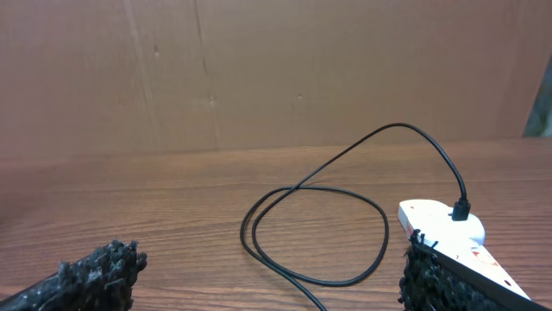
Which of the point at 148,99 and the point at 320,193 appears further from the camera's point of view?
the point at 148,99

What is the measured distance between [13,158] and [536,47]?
1.19 m

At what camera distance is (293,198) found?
458 mm

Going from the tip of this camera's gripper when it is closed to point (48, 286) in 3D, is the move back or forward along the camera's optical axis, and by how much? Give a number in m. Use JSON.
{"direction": "back", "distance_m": 0.033}

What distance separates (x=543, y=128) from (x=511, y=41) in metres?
0.21

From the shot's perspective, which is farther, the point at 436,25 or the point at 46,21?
the point at 46,21

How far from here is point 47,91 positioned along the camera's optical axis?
0.63 meters

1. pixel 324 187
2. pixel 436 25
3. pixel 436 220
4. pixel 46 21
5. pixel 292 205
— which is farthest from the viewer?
pixel 46 21

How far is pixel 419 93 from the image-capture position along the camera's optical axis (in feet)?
1.90

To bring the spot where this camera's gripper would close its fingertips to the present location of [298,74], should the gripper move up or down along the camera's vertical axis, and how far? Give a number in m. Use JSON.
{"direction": "up", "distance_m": 0.198}

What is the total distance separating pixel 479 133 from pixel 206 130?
0.60 m

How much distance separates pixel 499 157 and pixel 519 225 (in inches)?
8.47

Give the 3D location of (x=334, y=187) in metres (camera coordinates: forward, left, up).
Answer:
(0.474, -0.102, -0.057)

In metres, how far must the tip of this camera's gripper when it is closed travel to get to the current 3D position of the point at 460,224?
0.27

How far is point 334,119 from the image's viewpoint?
0.61 m

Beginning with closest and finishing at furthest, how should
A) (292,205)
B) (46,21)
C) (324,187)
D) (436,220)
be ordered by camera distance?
(436,220), (292,205), (324,187), (46,21)

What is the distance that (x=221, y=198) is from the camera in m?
0.47

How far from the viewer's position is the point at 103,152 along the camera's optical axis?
68.3 centimetres

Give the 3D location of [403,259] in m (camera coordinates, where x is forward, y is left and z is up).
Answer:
(0.327, -0.152, -0.124)

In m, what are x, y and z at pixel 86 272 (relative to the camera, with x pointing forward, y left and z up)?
(0.070, 0.047, -0.030)

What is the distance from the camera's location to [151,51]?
1.890ft

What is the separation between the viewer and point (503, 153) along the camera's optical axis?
54.1cm

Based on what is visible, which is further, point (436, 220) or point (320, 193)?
point (320, 193)

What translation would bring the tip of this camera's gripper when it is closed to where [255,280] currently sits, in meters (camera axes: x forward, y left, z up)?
(0.220, 0.020, -0.107)

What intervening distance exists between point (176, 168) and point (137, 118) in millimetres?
165

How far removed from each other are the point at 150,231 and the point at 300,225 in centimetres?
21.8

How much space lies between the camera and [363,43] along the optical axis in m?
0.55
